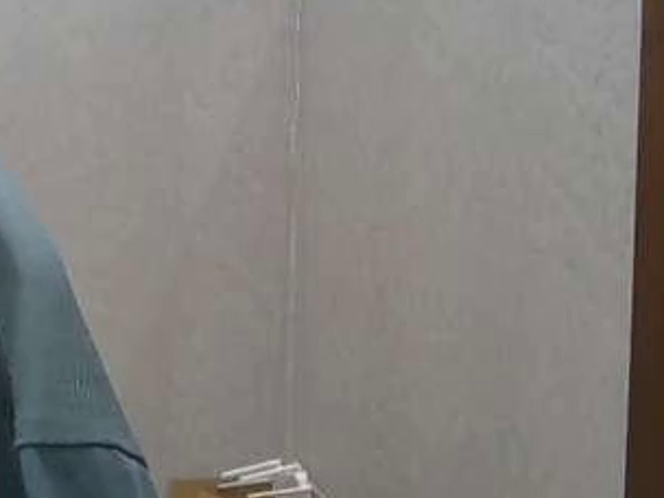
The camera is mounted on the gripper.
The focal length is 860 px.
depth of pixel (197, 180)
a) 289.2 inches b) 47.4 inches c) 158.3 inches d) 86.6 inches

d

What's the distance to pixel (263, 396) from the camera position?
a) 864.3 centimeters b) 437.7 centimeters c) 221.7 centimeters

c

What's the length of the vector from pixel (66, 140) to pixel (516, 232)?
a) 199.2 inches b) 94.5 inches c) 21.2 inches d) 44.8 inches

d

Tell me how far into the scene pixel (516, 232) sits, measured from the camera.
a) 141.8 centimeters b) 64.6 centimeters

a

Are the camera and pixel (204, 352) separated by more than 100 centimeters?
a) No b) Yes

b

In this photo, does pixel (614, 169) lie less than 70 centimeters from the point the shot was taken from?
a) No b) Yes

a

